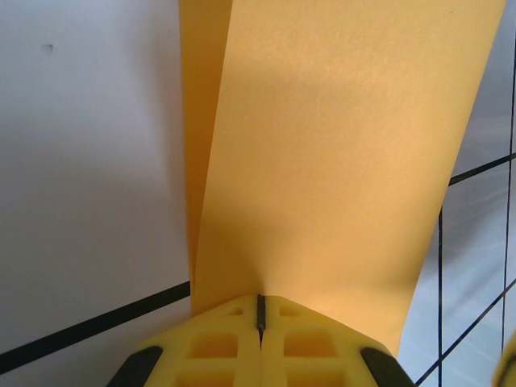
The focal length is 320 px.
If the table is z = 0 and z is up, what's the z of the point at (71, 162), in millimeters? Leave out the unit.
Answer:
0
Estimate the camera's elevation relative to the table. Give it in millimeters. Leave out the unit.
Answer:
74
